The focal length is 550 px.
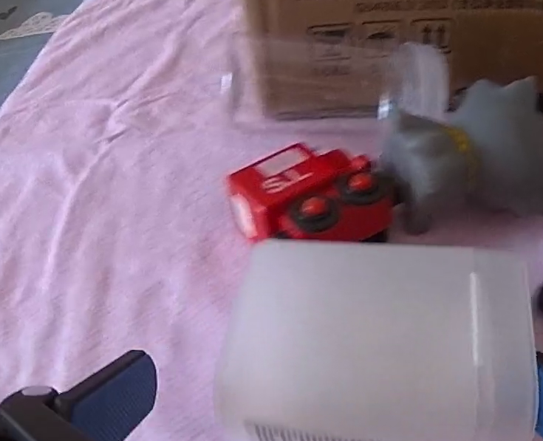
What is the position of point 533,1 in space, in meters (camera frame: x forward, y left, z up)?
(0.225, -0.122, 0.105)

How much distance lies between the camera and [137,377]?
13.2 centimetres

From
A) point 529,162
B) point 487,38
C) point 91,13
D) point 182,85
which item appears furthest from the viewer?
point 91,13

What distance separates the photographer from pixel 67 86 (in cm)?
34.3

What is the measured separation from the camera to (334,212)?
0.631 feet

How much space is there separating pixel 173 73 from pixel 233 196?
0.501 feet

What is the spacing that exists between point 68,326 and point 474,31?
0.22m

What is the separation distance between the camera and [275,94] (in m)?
0.27

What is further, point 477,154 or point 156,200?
point 156,200

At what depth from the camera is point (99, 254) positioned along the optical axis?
0.758 feet

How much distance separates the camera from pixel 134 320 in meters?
0.20

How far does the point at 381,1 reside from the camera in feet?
0.76

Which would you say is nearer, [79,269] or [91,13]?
[79,269]

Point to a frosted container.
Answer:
(380, 351)

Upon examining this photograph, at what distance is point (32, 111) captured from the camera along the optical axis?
1.068ft

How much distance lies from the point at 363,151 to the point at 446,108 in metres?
0.05

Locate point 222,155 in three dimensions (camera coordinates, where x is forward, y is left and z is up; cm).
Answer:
(26.9, 2.5, 3.2)

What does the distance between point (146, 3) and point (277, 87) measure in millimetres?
228
